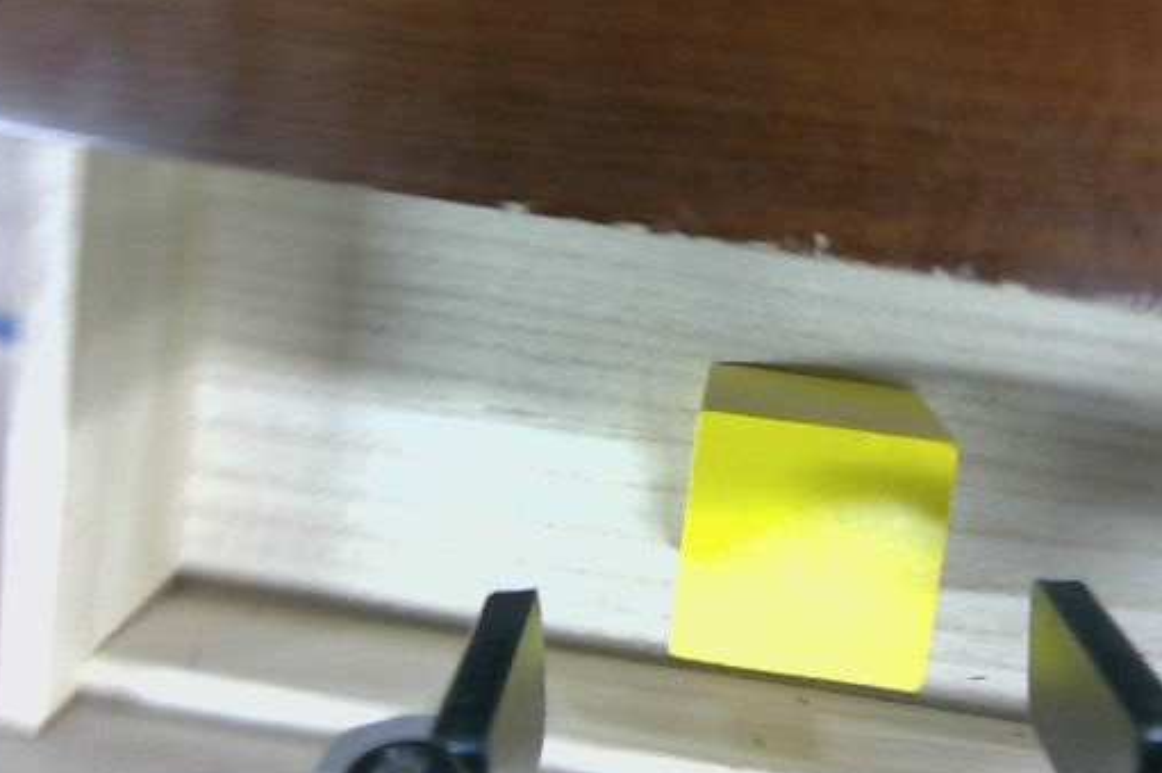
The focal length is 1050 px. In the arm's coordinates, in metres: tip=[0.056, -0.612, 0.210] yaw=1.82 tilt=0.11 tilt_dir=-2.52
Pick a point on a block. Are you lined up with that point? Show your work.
Block: pixel (822, 480)
Where the gripper would land: (776, 557)
Offset right in the picture ≈ 0.009 m
Offset up in the picture ≈ 0.014 m
Picture right, in the arm's axes = (cos(yaw), sin(yaw)) = (cos(1.82), sin(1.82)) = (-0.247, 0.969)
Picture up, in the arm's axes = (-sin(yaw), cos(yaw)) = (-0.969, -0.247)
Move = offset right × picture right + offset up × picture up = 0.009 × (-0.247, 0.969) + 0.014 × (-0.969, -0.247) = (-0.016, 0.005) m
Target = tip + move = (0.056, -0.612) + (-0.016, 0.005) = (0.040, -0.607) m
Distance to move = √((-0.016)² + 0.005²) = 0.017 m
Lined up (within 0.02 m)? 0.017 < 0.02, so yes
